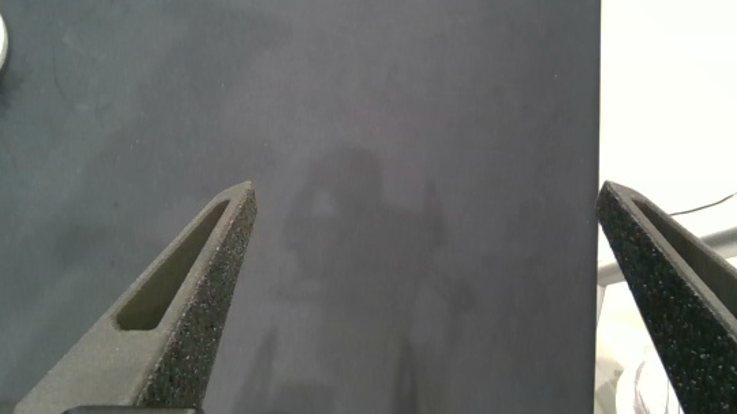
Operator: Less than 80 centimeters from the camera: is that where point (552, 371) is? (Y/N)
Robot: Y
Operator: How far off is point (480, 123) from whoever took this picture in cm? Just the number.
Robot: 42.1
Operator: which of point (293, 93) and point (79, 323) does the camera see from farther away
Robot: point (293, 93)
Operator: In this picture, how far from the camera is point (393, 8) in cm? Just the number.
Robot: 44.8
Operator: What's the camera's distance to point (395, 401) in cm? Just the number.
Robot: 33.0
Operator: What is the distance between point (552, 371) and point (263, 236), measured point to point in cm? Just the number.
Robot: 26.1
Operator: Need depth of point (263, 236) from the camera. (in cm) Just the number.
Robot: 35.4
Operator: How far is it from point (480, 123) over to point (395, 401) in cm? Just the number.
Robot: 25.9
